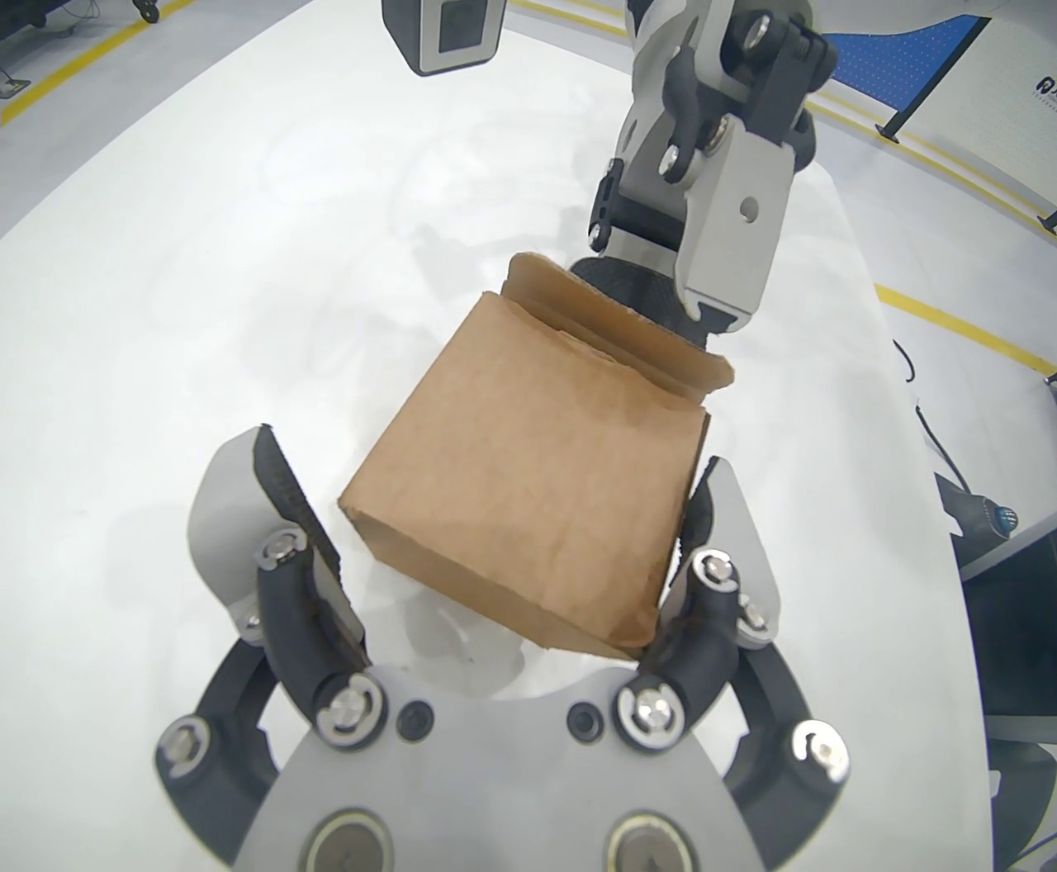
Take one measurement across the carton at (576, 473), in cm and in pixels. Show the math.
Real span ≈ 8.0 cm
Edge pixels: (418, 384), (678, 532)
Apparent span = sqrt((678 - 418)^2 + (532 - 384)^2) = 299 px
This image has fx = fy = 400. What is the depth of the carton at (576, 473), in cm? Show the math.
Distance = focal length * real span / apparent span = 400 * 8.0 / 299 = 10.7 cm
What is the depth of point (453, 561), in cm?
8.7
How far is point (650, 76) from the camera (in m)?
0.137
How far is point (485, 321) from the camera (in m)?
0.120
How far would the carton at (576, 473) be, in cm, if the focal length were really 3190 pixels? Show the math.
Distance = focal length * real span / apparent span = 3190 * 8.0 / 299 = 85.4 cm
